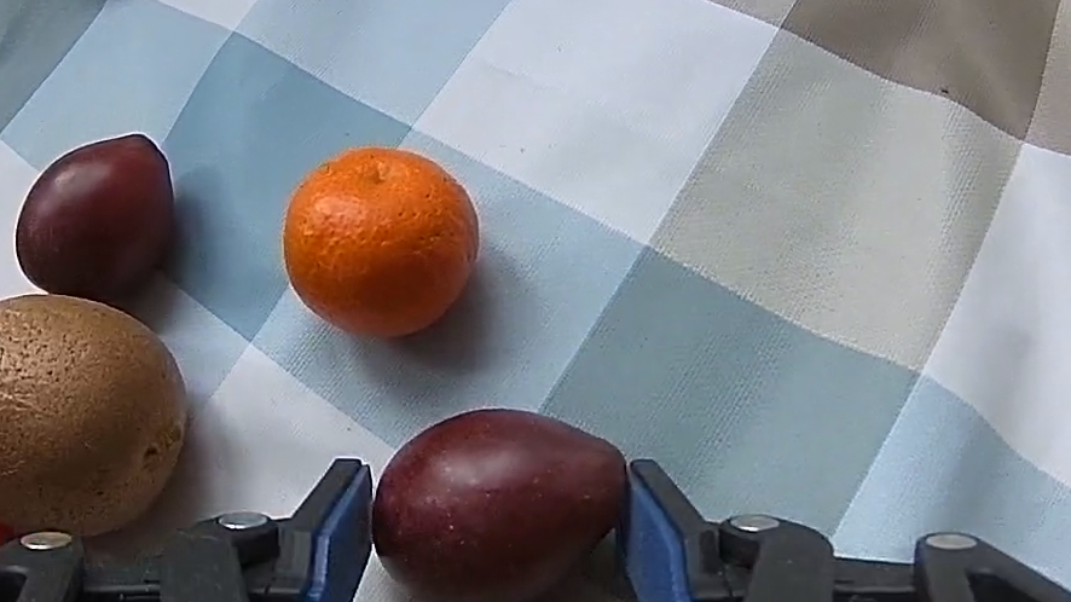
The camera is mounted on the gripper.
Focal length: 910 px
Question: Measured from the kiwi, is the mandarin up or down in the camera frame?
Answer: Up

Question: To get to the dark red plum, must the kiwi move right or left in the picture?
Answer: Right

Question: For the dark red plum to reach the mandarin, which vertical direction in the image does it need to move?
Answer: Up

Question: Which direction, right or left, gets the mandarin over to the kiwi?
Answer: Left

